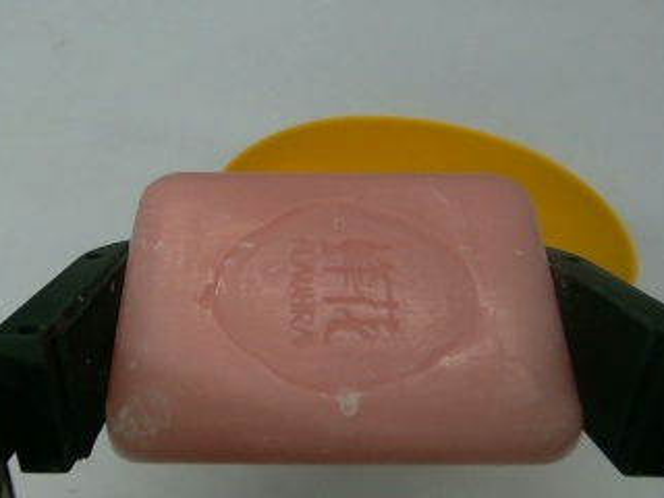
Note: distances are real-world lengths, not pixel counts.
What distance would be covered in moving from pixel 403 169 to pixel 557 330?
9.6cm

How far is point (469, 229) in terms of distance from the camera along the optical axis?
0.280ft

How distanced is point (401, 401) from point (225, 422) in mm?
27

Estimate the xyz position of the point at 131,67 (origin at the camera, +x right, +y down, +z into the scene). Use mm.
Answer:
(-115, -104, 247)

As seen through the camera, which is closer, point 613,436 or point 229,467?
point 613,436

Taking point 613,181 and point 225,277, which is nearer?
point 225,277

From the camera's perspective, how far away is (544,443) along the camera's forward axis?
0.074 metres

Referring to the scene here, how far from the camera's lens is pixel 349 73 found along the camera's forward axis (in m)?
0.237

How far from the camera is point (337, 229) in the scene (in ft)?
0.268

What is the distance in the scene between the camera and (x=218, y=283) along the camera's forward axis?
0.249ft

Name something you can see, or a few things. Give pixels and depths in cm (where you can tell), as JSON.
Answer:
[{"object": "pink soap", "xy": [337, 312], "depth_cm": 7.5}, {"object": "yellow dish", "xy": [513, 173]}]

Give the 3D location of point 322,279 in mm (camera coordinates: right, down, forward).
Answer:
(-2, 5, 77)

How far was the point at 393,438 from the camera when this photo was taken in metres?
0.070

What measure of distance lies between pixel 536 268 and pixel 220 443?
6.2cm

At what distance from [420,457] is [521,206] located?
0.050 meters

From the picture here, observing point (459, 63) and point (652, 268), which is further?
point (459, 63)

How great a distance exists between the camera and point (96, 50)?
0.253 meters

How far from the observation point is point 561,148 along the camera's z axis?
0.215 metres
